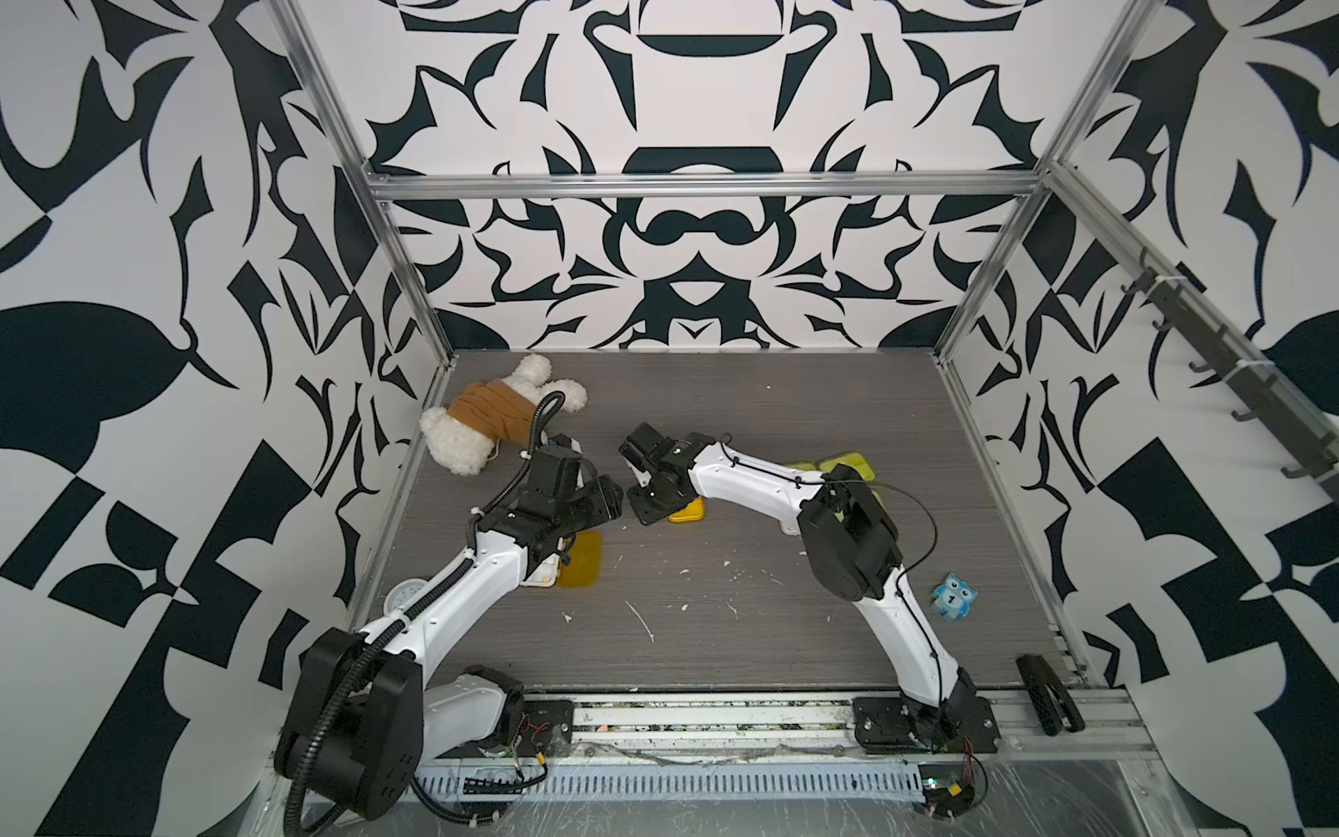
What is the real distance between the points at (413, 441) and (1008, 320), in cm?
125.4
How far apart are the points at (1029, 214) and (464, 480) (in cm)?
115.7
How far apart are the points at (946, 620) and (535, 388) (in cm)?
85.0
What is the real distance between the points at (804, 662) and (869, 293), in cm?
76.9
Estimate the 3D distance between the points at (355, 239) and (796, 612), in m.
1.04
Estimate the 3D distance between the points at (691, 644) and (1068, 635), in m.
0.64
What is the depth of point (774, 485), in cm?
61.6
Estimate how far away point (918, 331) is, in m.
1.24
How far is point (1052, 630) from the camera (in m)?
0.87
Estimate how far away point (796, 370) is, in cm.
126.6
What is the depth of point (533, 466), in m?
0.67
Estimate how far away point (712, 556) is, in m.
0.93
